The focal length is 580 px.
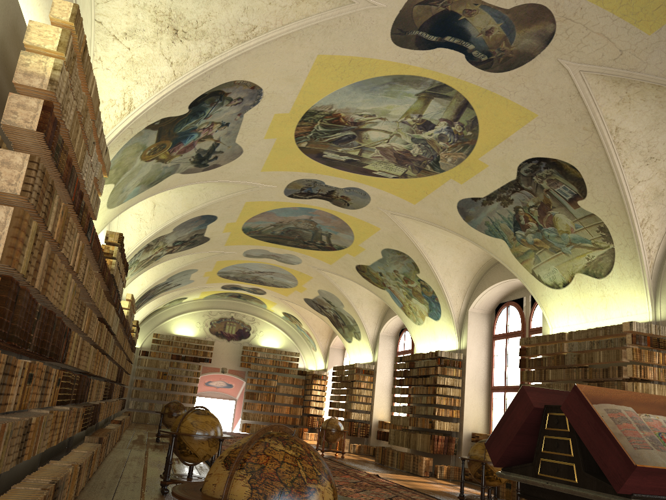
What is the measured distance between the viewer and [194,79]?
8935mm

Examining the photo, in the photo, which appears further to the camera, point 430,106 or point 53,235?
point 430,106

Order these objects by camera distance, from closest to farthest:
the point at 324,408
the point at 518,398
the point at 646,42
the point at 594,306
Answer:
the point at 518,398 < the point at 646,42 < the point at 594,306 < the point at 324,408

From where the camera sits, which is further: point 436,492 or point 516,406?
point 436,492

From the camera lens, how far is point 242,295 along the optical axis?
108 feet

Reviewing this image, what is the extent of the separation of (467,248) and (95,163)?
1215 centimetres

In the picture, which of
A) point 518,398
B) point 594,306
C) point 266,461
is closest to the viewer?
point 266,461

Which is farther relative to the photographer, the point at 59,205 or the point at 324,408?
the point at 324,408

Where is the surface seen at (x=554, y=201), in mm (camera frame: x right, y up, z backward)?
(4764, 1291, -12406)

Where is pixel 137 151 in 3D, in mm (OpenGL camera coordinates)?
(-3425, 1929, -10106)

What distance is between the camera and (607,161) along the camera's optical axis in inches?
421

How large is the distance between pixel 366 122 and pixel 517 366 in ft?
30.6

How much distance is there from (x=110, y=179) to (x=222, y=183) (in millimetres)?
5035

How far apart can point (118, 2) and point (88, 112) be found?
7.70 ft

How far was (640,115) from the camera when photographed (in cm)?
980

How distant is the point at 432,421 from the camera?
1800cm

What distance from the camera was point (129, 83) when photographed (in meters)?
8.66

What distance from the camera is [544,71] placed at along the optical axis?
9.54m

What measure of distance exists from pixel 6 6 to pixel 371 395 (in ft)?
73.3

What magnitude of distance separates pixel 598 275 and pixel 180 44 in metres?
9.76

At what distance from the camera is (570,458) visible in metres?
4.57

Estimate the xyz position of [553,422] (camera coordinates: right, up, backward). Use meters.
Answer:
(1.85, -1.34, -4.83)

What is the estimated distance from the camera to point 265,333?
34685 millimetres
